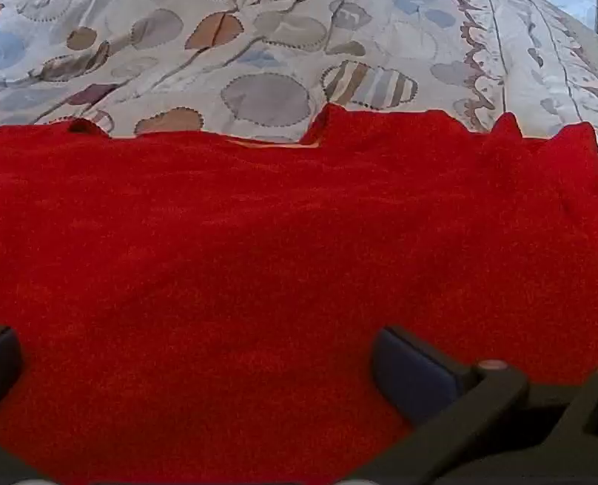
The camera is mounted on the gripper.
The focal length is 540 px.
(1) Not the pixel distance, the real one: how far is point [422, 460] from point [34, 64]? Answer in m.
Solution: My estimate is 0.577 m.
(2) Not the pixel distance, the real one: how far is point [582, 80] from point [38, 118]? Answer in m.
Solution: My estimate is 0.468 m.
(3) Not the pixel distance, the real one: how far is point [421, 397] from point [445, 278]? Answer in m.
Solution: My estimate is 0.054 m.
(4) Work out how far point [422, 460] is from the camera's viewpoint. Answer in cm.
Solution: 6.7 cm.
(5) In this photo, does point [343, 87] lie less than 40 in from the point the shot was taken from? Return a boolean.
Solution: True
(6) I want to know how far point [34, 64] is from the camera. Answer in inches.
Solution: It's 20.2 in away.
